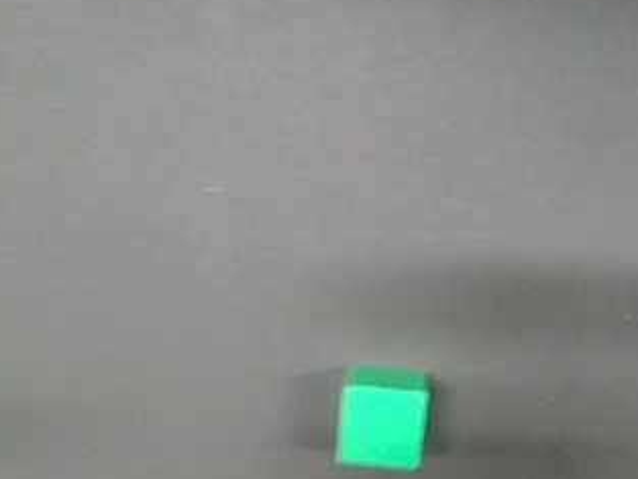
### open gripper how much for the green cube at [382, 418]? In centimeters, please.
3.8 cm.

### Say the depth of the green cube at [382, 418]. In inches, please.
13.5 in.

